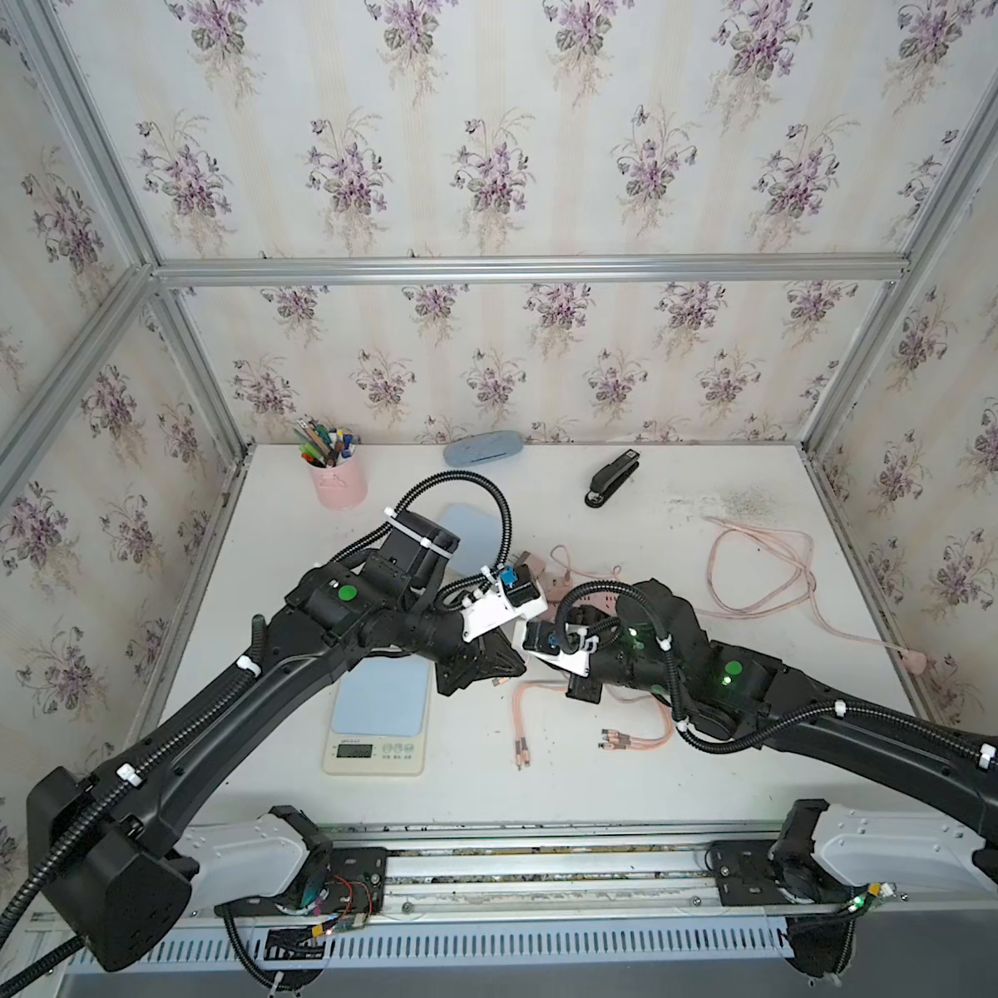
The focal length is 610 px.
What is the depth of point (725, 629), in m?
0.968
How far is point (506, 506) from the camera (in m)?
0.607
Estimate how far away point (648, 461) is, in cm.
121.1
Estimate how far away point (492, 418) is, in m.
1.213
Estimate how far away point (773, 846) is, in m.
0.691
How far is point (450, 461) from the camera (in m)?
1.171
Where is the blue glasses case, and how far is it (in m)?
(466, 452), 1.169 m
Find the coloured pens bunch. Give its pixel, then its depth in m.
(325, 448), 1.074 m
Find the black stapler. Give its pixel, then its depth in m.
(606, 481), 1.104 m
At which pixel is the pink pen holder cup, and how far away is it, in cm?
(343, 486), 105.5 cm
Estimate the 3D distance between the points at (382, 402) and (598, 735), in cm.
72.1
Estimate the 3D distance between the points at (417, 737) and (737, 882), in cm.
43.7
